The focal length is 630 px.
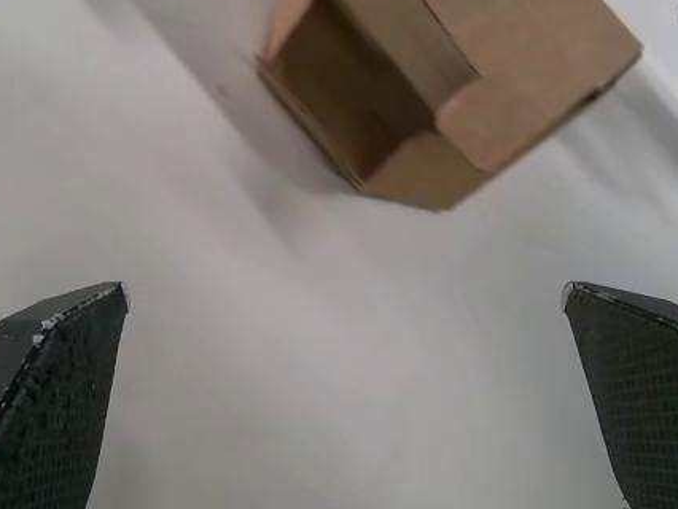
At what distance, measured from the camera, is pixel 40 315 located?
7.4 centimetres

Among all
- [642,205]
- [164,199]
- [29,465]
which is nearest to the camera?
[29,465]

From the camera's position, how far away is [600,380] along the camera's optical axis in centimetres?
9.8

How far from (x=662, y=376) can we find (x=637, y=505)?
2.2 cm

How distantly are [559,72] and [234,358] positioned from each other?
116 millimetres

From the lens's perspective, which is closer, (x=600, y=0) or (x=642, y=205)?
(x=600, y=0)

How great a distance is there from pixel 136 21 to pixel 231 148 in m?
0.043

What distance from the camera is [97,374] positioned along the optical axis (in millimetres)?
87

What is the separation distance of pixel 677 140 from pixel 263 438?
0.319 metres

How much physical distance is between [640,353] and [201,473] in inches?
2.90

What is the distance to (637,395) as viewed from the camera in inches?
3.32

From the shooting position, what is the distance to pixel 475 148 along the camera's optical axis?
0.528ft

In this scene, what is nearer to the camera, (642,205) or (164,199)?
(164,199)

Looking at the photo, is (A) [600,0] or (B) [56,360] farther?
(A) [600,0]

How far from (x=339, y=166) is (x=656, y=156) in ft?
0.704

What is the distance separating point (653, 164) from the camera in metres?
0.321

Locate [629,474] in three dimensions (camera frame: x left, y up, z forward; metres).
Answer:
(-0.039, -0.030, 0.088)

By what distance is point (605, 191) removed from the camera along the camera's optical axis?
0.279 m

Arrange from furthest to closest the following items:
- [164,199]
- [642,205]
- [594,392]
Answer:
[642,205] > [164,199] > [594,392]

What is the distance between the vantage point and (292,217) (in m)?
0.163

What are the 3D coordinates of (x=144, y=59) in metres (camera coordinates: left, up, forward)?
(0.050, 0.050, 0.158)

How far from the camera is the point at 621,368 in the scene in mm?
89

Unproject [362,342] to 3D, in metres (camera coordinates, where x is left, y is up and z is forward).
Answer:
(-0.005, -0.022, 0.156)
